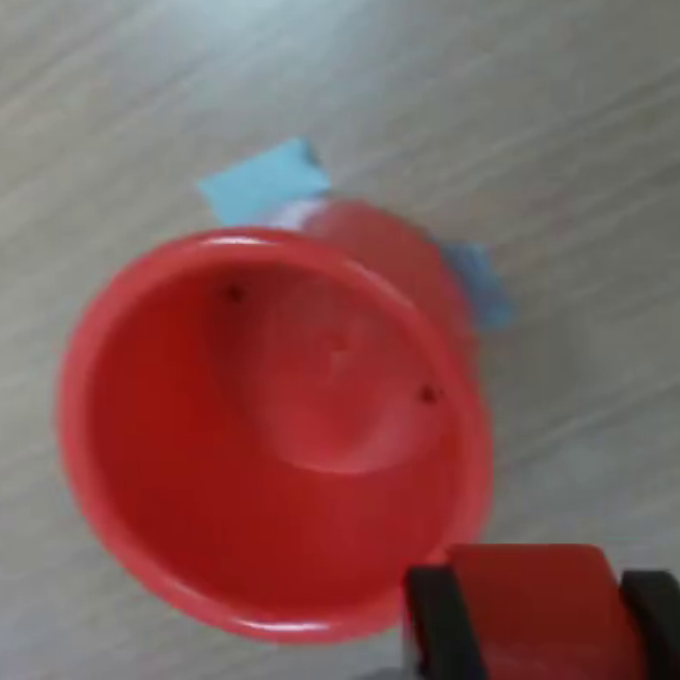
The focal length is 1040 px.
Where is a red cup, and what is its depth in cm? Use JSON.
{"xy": [275, 425], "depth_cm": 29.5}
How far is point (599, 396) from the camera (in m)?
0.279
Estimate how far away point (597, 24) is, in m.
0.253
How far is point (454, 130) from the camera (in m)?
0.268
